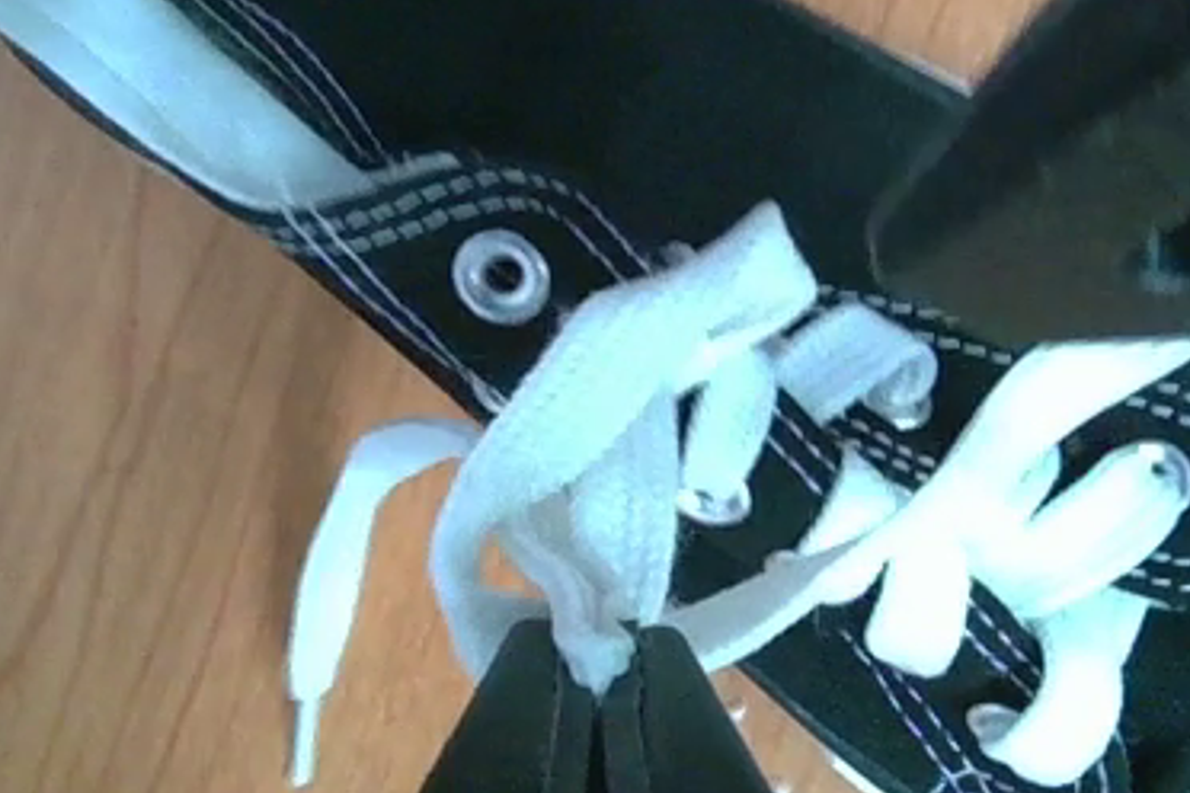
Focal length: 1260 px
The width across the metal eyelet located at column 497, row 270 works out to 1.0 cm.
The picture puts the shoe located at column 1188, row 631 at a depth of 14.8 cm.
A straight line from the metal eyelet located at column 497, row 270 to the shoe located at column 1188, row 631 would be 9.3 cm long.
